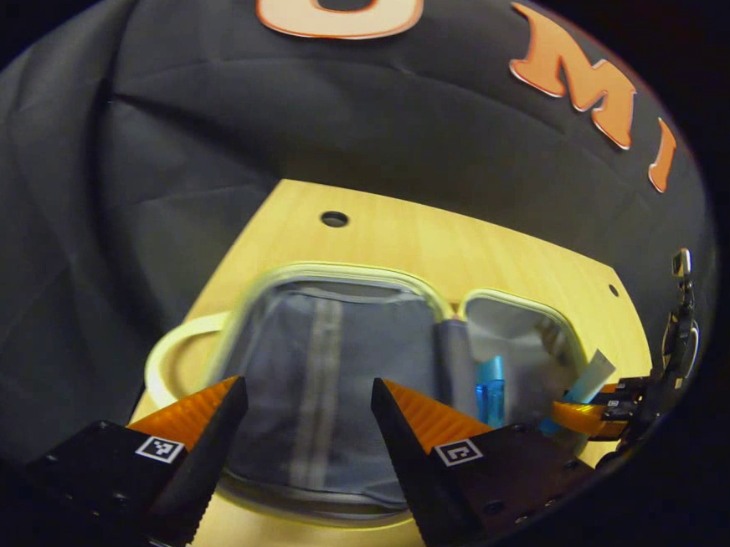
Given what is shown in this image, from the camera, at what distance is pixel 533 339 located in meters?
0.334

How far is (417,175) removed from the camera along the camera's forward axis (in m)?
0.514

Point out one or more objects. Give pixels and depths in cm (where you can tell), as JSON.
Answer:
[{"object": "suitcase", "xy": [331, 273], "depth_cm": 29.9}, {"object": "tube", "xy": [594, 375]}, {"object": "blue bottle", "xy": [490, 391]}]

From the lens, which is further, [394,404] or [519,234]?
[519,234]

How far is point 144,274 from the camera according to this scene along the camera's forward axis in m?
0.567

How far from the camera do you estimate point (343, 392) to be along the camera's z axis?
0.225 meters

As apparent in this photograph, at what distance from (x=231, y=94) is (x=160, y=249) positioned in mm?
501

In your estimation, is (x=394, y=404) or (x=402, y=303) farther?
(x=402, y=303)

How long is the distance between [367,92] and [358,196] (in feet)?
0.889

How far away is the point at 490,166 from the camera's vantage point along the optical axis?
0.465 meters

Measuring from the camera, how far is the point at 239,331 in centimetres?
22.3

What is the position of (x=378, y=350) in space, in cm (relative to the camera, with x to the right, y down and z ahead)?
(1.6, 8.9, 26.5)

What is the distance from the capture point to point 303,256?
415 millimetres

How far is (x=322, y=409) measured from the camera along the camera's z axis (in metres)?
0.209

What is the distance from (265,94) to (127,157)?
375 mm

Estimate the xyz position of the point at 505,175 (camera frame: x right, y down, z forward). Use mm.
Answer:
(308, -228, 479)

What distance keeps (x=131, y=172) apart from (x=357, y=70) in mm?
556
